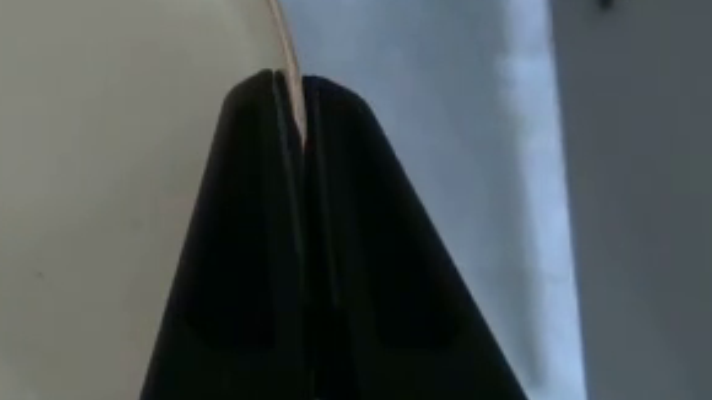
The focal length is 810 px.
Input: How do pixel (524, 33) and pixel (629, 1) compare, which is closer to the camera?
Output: pixel (629, 1)
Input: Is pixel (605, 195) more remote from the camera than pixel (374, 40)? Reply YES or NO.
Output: NO
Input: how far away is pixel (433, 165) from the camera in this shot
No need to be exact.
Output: approximately 31 inches
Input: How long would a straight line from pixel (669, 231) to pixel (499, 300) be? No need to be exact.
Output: approximately 11 inches
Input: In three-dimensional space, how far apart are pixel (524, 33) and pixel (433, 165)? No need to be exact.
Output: approximately 6 inches
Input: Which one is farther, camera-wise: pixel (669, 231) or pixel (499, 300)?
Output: pixel (499, 300)
